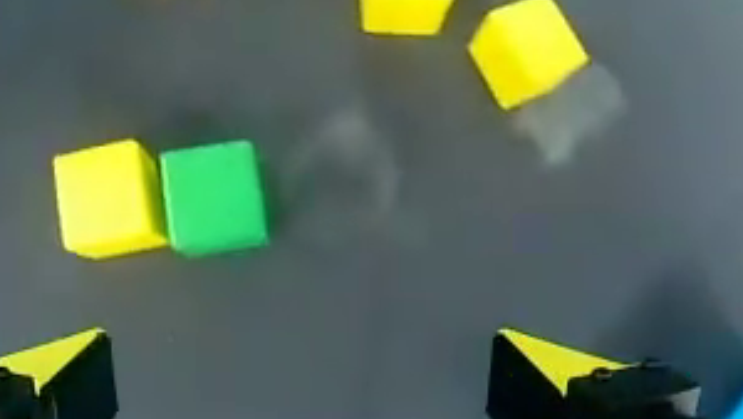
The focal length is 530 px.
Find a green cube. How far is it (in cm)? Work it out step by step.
Pixel: (219, 197)
Opposite edges: (205, 144), (222, 255)
Span in the image = sqrt((222 - 205)**2 + (255 - 144)**2) = 112 px
Real span ~ 3.4 cm
Depth = focal length * real span / span in the image = 530 * 3.4 / 112 = 16.1 cm
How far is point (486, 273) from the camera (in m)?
0.177
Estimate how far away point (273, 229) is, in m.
0.179
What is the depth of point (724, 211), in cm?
18.5
